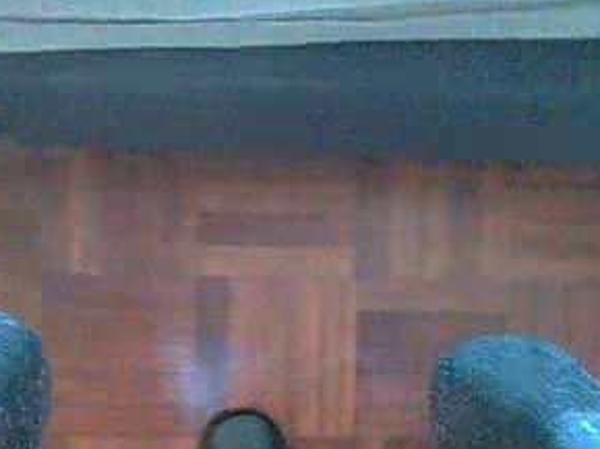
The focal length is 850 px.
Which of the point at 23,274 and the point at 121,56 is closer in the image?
the point at 121,56

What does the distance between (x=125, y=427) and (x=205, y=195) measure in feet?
0.657

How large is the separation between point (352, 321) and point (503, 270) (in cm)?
13.6

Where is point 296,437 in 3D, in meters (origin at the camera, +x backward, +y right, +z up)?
(-0.685, -0.003, -0.175)

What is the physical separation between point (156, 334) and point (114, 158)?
0.481 feet

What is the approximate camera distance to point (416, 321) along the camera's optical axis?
0.710m

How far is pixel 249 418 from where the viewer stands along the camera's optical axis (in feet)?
2.155

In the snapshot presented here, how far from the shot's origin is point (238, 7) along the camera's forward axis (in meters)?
0.348

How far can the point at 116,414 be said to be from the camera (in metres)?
0.657

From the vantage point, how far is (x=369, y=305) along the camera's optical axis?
0.704m

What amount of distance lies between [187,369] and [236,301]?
0.226 feet

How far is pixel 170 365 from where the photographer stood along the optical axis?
0.668 meters

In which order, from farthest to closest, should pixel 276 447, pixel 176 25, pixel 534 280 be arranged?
pixel 534 280
pixel 276 447
pixel 176 25

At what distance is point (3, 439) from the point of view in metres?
0.073

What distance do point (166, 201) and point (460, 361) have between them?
1.969 feet

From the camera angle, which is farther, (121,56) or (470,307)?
(470,307)

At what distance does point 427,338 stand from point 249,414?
16.3 centimetres

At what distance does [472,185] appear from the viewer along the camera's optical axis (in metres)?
0.734

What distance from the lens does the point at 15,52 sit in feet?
1.267

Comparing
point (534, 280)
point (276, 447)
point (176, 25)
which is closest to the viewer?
point (176, 25)

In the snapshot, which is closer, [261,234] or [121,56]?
[121,56]

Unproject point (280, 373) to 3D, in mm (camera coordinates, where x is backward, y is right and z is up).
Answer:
(-680, -17, -121)

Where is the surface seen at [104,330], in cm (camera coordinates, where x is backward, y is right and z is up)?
(-66.1, -15.8, -8.4)
